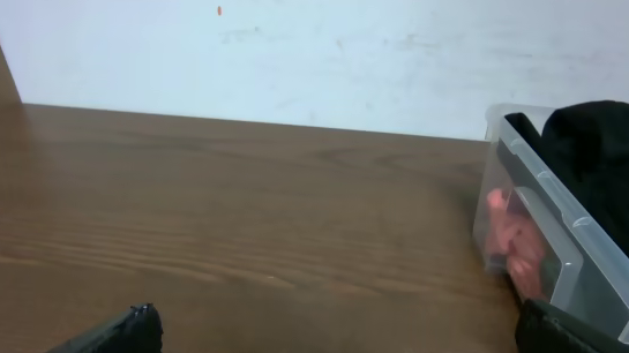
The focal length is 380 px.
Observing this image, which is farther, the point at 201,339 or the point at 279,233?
the point at 279,233

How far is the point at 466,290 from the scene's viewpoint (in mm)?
321

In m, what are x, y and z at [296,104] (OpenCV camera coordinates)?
(-0.029, -0.115, 0.605)

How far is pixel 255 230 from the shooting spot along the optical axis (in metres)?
0.383

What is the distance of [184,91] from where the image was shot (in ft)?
2.017

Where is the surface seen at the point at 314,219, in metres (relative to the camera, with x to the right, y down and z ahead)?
(0.000, 0.046, 0.401)

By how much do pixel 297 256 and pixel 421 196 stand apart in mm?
184

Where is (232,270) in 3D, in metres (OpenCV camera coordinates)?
(-0.072, 0.083, 0.332)

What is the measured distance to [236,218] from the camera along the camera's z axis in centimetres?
39.8

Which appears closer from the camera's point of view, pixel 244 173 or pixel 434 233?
pixel 434 233

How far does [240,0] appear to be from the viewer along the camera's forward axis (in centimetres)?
53.8

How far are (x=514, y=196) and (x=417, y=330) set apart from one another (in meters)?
0.134

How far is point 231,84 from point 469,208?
0.399 meters

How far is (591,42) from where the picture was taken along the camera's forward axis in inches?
20.33

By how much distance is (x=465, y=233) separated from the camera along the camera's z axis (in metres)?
0.390

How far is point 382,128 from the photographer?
24.09 inches

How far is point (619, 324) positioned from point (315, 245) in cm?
24.8

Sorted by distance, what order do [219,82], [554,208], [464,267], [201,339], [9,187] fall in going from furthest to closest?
[219,82], [9,187], [464,267], [201,339], [554,208]

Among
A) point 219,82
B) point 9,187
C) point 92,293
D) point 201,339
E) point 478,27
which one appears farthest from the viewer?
point 219,82

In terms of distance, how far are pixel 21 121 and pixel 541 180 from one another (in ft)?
2.272

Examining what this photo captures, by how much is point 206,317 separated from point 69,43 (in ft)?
1.728

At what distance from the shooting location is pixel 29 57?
2.011 feet

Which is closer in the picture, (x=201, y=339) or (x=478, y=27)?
(x=201, y=339)
